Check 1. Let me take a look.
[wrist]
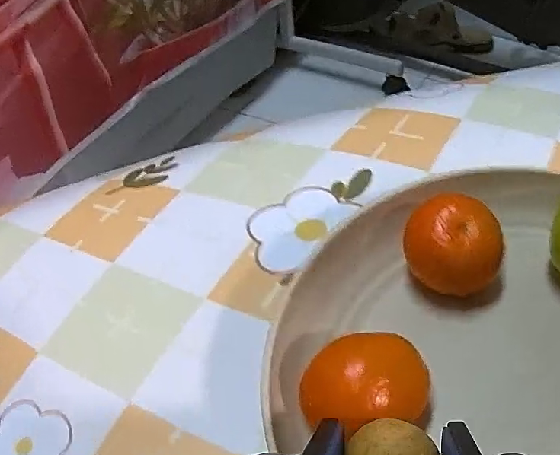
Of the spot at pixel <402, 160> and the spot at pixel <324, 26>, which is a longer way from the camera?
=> spot at pixel <324, 26>
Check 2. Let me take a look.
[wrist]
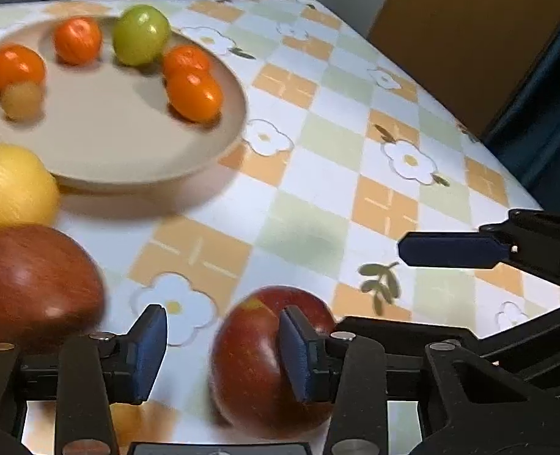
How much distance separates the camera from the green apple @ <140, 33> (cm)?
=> 31.6
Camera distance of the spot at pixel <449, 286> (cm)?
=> 31.7
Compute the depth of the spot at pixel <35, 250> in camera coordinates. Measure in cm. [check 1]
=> 28.3
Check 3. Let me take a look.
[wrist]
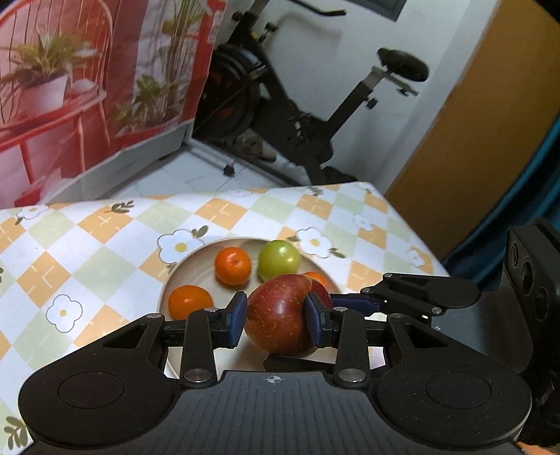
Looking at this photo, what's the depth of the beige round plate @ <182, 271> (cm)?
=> 24.8
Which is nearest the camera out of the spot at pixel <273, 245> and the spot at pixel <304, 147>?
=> spot at pixel <273, 245>
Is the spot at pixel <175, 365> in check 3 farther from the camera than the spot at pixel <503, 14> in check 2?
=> No.
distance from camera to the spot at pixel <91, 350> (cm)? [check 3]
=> 6.0
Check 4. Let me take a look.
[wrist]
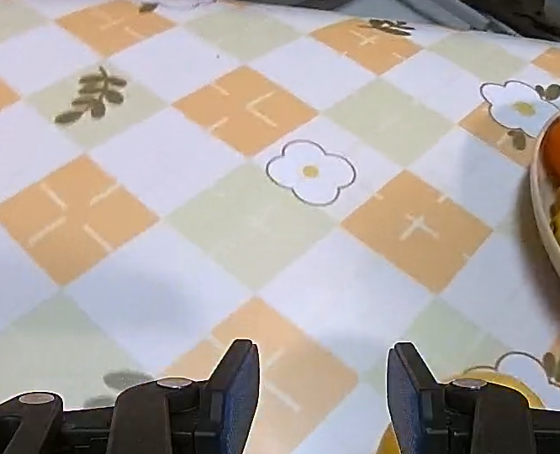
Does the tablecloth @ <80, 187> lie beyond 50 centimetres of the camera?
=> No.
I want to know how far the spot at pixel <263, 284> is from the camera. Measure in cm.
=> 26.4
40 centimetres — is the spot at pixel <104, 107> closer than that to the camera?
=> Yes.
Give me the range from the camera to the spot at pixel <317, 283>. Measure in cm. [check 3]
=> 17.7
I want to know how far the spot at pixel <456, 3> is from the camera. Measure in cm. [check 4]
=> 124.4
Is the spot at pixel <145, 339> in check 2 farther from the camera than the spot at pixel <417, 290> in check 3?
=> No.
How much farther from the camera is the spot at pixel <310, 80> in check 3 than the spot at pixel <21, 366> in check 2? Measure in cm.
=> 106.8
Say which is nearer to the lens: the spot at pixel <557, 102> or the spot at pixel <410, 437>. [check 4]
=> spot at pixel <410, 437>
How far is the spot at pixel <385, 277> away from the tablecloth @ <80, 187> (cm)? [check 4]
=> 14.5
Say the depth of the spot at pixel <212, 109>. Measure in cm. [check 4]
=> 32.7
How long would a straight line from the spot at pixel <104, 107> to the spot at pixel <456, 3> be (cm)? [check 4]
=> 111.6
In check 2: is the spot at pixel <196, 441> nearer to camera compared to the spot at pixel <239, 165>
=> Yes.
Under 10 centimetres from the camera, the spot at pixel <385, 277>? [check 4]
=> No.
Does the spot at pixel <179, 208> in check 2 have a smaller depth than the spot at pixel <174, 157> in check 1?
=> Yes.
